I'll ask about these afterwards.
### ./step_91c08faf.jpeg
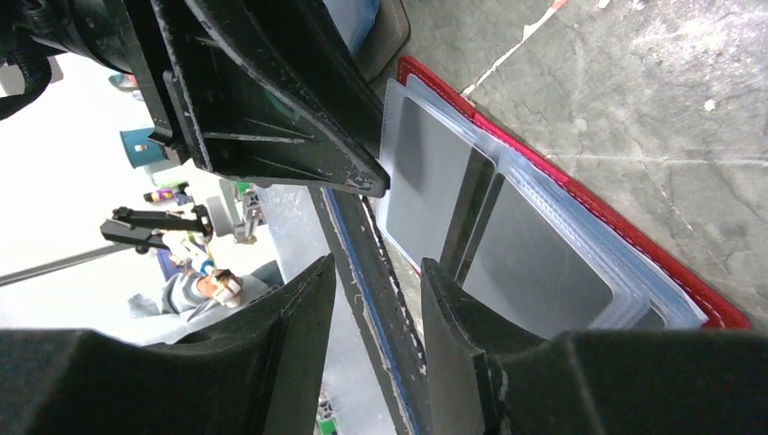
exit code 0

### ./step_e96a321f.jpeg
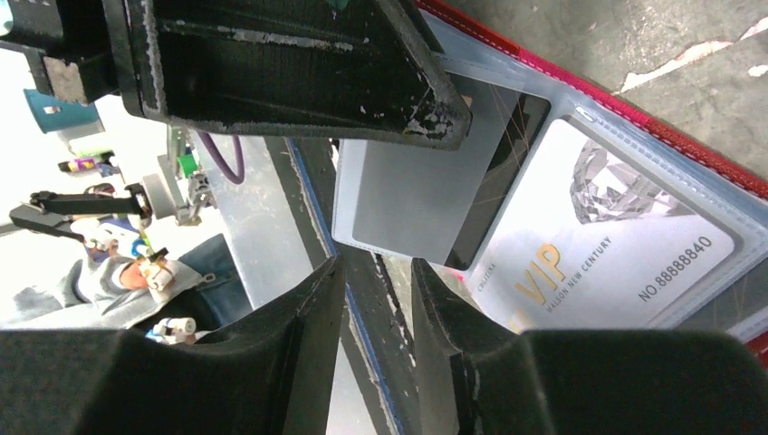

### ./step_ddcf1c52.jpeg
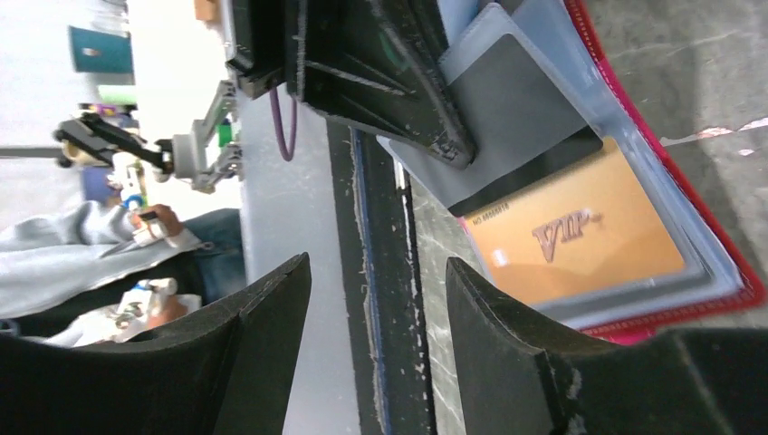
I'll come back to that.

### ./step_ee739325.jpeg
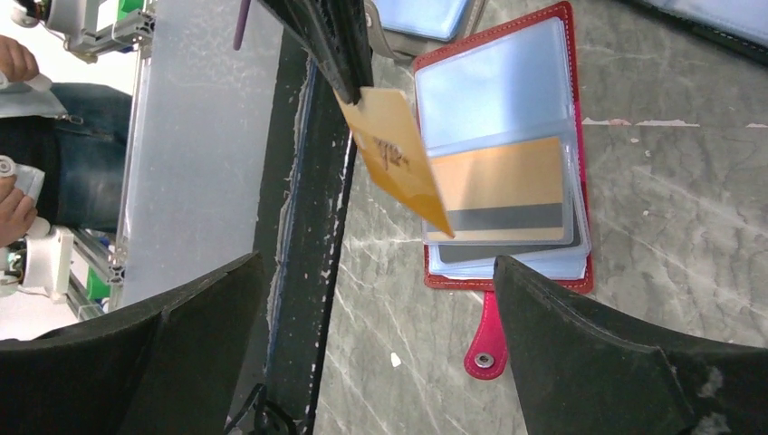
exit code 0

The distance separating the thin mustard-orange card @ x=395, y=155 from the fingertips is 42 millimeters.
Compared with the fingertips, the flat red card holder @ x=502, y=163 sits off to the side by 70 millimeters to the right.
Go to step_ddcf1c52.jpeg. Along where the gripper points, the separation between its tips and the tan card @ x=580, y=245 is 14 millimeters.
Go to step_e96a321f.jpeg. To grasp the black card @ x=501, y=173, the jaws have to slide right.
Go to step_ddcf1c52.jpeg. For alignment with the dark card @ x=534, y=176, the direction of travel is right.
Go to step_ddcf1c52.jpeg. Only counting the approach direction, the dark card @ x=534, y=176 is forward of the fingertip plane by 35 millimeters.
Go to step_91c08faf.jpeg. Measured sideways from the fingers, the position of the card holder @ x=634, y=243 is 74 millimeters to the right.
